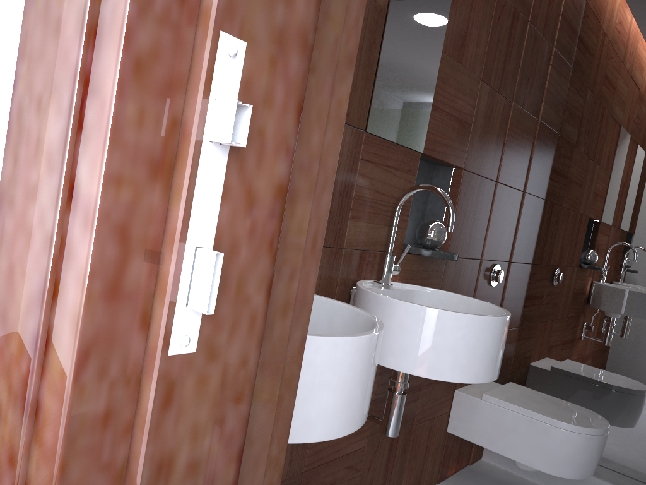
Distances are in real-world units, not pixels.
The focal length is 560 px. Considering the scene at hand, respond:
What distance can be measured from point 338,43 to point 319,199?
0.09 meters

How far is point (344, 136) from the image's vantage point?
1430 millimetres

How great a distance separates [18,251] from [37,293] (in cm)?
3

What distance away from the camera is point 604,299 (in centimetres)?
253

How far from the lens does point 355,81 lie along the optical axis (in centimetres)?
142

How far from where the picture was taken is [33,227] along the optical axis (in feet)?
0.77

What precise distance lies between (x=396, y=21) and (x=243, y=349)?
1412mm

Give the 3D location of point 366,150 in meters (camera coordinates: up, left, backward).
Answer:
(0.25, -0.12, -1.51)

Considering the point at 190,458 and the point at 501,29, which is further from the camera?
the point at 501,29

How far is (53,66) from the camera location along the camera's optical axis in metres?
0.23

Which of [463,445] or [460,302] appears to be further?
[463,445]

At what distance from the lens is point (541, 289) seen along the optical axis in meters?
2.70

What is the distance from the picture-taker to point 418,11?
62.2 inches

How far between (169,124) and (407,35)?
4.78 ft

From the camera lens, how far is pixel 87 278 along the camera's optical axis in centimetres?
21

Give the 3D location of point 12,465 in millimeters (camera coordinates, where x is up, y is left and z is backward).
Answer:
(-93, 130, -234)

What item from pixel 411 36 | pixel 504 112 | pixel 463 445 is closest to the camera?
pixel 411 36

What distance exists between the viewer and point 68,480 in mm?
223

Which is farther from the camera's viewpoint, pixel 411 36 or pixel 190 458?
pixel 411 36

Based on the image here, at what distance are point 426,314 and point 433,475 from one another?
4.11 feet

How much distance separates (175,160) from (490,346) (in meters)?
1.25

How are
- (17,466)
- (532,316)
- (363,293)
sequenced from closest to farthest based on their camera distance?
1. (17,466)
2. (363,293)
3. (532,316)

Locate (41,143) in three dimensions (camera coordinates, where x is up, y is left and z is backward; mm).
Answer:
(42, 117, -234)
